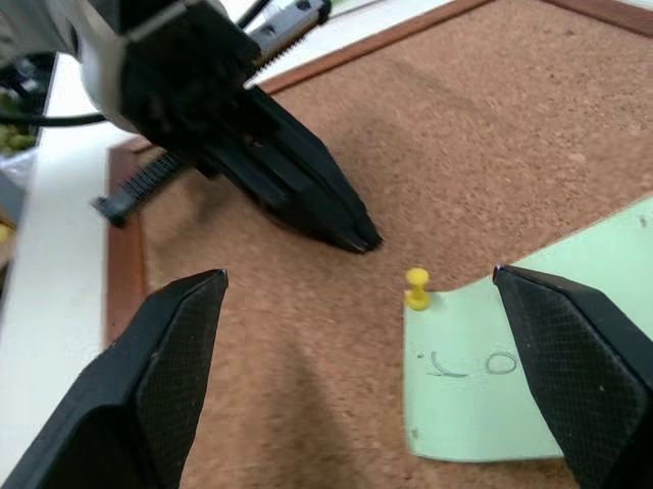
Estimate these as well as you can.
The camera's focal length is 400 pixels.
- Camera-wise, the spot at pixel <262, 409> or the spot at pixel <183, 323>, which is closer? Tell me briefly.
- The spot at pixel <183, 323> is nearer the lens.
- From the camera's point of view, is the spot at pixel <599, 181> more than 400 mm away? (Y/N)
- N
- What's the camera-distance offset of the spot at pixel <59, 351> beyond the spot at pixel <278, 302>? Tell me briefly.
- About 22 mm further away.
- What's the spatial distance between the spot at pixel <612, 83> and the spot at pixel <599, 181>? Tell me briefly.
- approx 67 mm
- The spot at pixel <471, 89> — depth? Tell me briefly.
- Approximately 200 mm.
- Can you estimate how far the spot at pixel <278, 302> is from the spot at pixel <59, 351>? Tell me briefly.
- 102 mm or so.
